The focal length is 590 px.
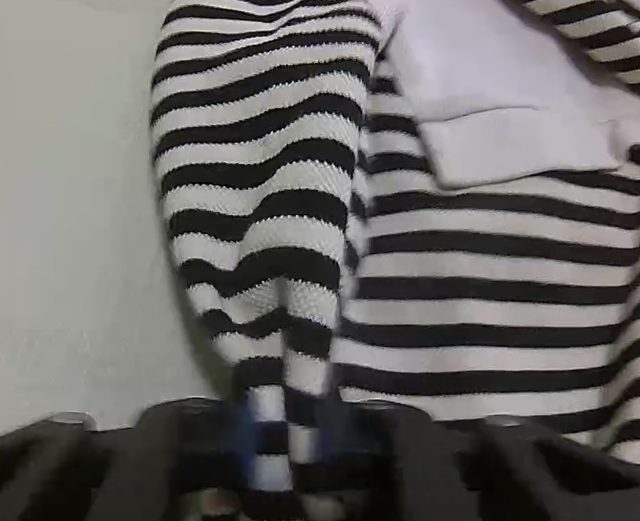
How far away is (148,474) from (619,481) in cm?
6.8

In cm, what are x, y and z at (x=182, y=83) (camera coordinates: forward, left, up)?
(19.0, 4.7, 6.0)

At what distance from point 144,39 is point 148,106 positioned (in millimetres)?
33

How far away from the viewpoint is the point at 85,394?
16.4 cm

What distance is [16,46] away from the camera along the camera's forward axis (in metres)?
0.198

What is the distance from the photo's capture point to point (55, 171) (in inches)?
7.30

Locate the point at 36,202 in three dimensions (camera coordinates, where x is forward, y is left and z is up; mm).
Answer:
(180, 95, 19)

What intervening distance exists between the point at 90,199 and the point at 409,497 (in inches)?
6.01

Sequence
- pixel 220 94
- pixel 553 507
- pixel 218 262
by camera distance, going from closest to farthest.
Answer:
pixel 553 507, pixel 218 262, pixel 220 94

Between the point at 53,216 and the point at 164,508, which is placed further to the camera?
the point at 53,216

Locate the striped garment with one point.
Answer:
(542,279)

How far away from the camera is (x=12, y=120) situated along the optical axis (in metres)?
0.188

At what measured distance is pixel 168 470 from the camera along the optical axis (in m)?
0.077

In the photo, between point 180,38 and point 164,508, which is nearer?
point 164,508

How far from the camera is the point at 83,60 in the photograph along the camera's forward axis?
20.3 centimetres

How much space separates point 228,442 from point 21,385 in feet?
0.330

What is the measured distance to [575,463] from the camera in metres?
0.080

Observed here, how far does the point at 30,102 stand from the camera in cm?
19.2
